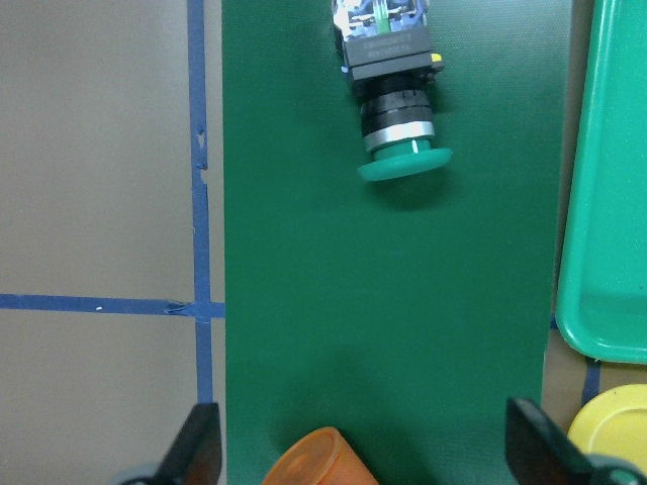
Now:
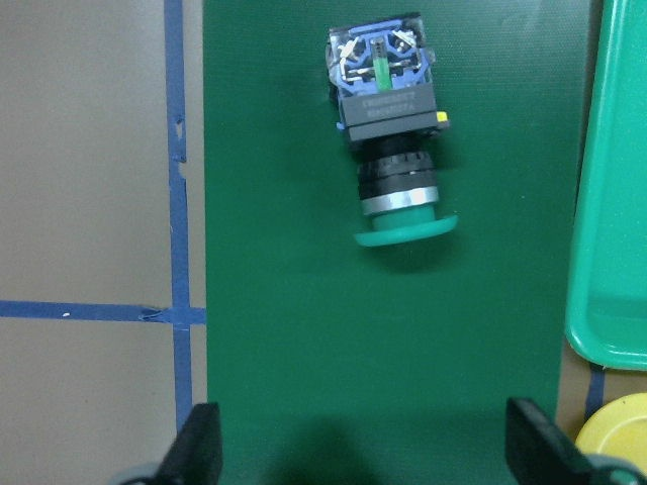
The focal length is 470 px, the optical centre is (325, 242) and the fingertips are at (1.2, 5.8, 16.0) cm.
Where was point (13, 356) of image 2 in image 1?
[52, 347]
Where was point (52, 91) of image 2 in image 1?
[86, 107]
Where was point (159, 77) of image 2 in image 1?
[183, 92]
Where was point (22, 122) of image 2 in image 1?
[60, 135]
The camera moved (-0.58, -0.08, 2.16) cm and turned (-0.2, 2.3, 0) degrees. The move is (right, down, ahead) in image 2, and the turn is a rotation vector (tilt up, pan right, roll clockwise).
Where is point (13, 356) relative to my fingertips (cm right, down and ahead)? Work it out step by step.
Match in image 1: (52, 347)
Lens distortion: small, but the shift is too small to rely on once the turn is undone
Depth ≈ 27.8 cm
Right of the camera = (x - centre x) × depth / focal length = (13 - 325) × 27.8 / 470 = -18.5 cm
Down from the camera = (y - centre y) × depth / focal length = (356 - 242) × 27.8 / 470 = 6.7 cm
From the fingertips = (right, down, depth) - fingertips = (-18.5, 6.7, 27.8) - (1.2, 5.8, 16.0) = (-19.7, 0.9, 11.8) cm
Between the fingers? no
